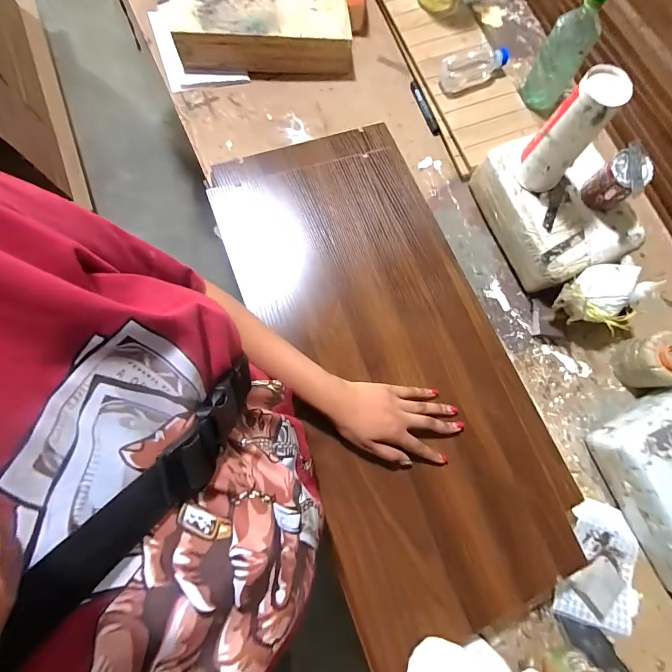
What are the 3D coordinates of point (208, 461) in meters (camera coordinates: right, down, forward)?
(-0.077, 0.077, 0.221)

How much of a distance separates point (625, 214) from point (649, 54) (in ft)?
1.155

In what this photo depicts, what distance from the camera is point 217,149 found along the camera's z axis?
708 millimetres

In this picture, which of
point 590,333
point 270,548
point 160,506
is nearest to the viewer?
point 160,506

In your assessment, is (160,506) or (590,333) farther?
(590,333)

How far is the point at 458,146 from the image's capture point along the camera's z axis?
0.716 m

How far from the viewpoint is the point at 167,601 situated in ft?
0.611

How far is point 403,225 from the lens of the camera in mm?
586

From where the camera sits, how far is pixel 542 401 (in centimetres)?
62.2

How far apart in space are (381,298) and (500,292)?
0.279 metres

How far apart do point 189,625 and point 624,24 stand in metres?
1.073

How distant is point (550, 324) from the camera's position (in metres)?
0.630

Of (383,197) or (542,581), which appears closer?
(542,581)

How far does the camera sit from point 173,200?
5.269 ft

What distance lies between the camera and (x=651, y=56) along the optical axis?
648 mm

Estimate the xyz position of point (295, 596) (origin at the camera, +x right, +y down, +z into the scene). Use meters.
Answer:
(-0.026, 0.177, 0.244)

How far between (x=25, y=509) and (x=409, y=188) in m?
0.619

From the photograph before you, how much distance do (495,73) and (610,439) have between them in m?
0.757

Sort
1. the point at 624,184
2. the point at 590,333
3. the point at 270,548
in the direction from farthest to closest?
the point at 590,333
the point at 624,184
the point at 270,548

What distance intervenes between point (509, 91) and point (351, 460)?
0.813 m

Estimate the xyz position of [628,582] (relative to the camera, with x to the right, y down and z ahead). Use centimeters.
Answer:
(48.3, 40.5, 56.5)

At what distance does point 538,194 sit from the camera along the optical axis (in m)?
0.602
